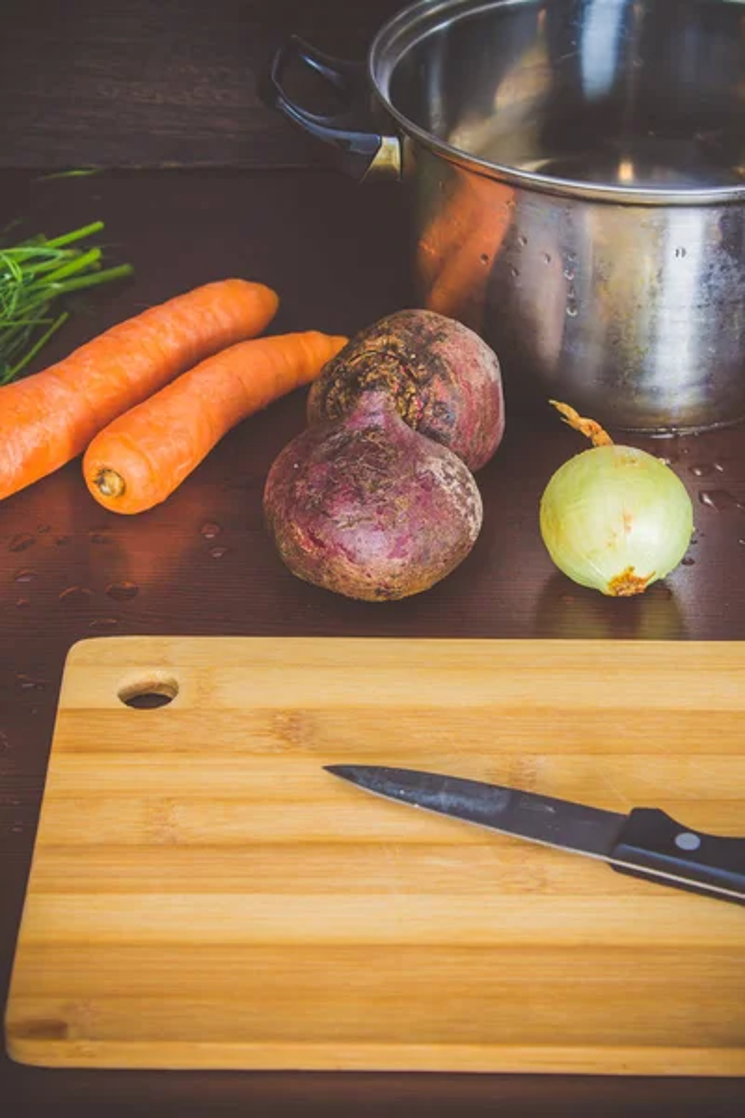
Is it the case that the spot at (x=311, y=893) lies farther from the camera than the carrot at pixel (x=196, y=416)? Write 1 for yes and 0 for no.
0
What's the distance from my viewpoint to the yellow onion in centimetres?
Approx. 77.2 cm.
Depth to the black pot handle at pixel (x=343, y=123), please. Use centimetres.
Approx. 88.5 cm.
